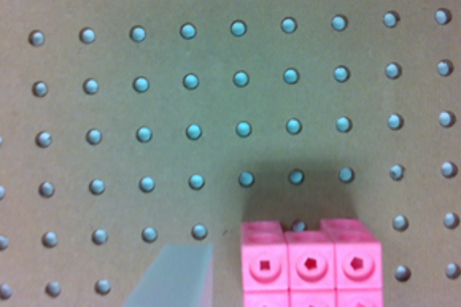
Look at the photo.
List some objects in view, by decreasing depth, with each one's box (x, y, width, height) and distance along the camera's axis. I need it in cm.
1. pink plastic block: [321, 220, 62, 70]; 20.8 cm
2. pink plastic block: [285, 231, 50, 60]; 20.8 cm
3. pink plastic block: [242, 221, 46, 70]; 20.6 cm

